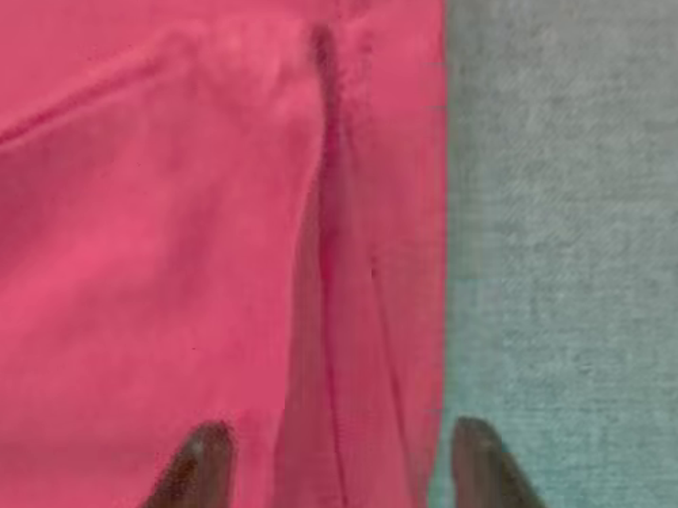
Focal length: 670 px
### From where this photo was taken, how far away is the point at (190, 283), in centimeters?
12.2 cm.

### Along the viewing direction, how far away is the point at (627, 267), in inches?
About 4.6 in.

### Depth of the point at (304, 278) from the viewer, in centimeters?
About 11.8 cm.

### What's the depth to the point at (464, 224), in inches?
It's roughly 4.7 in from the lens.

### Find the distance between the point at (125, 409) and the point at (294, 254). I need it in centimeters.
Estimated: 4.3 cm.

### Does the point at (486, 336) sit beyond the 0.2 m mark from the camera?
No.

